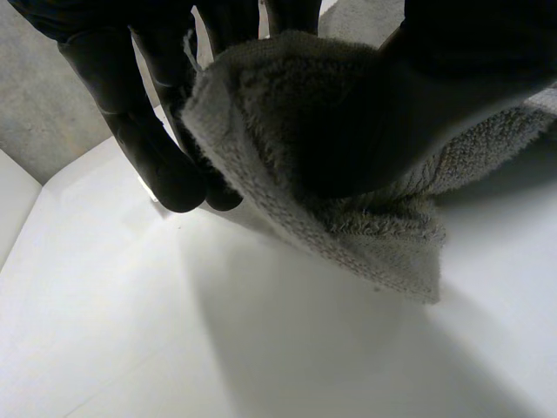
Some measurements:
What's the depth of the spot at pixel (x=333, y=402) in this frame, in centimetres? Digits only.
11.2
Of the spot at pixel (x=277, y=314) and the spot at pixel (x=435, y=314), which has the smaller depth?
spot at pixel (x=435, y=314)
How far away from the viewer does the spot at pixel (x=333, y=339) sit, in centimetres? Digits only.
12.9
I'd like the distance from the camera to the spot at pixel (x=47, y=57). Answer in centimetres. Digits only.
53.3
What is the depth value of the spot at pixel (x=304, y=291), in centimetres? Digits only.
15.2
How much distance separates the camera from the spot at pixel (x=493, y=252), in centimetres? Digits only.
12.4
